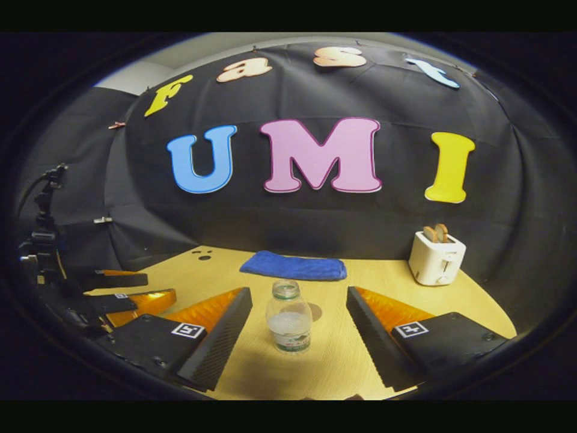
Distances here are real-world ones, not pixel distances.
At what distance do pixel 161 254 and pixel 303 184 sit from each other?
776mm

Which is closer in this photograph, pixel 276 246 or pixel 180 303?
pixel 180 303

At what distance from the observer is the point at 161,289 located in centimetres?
44.2

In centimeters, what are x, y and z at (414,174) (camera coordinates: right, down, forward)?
(40.2, -16.8, 46.4)

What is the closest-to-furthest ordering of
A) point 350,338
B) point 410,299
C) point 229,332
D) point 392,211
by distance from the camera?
point 229,332, point 350,338, point 410,299, point 392,211

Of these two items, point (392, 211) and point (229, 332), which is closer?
point (229, 332)

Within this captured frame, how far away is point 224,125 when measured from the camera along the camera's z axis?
21.75 inches

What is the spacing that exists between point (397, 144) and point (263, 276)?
25.60 inches

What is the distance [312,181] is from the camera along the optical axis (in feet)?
1.868

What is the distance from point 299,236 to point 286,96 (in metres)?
0.576

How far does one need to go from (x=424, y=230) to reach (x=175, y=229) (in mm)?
1073

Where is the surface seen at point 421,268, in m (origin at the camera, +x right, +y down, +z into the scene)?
(0.402, 0.169, 0.413)

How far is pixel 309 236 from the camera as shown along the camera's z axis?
649 mm

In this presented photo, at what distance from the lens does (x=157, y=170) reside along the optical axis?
630 millimetres

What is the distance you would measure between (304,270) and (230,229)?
0.351 meters

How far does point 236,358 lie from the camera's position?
8.69 inches

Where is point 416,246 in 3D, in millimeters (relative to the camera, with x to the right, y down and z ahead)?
(439, 108, 498)

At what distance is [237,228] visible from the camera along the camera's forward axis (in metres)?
0.706

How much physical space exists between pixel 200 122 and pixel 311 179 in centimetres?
53.3

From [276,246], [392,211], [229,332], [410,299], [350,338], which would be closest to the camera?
[229,332]

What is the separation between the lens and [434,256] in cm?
36.4

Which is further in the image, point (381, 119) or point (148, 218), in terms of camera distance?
point (148, 218)

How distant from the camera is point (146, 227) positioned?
68.8 centimetres
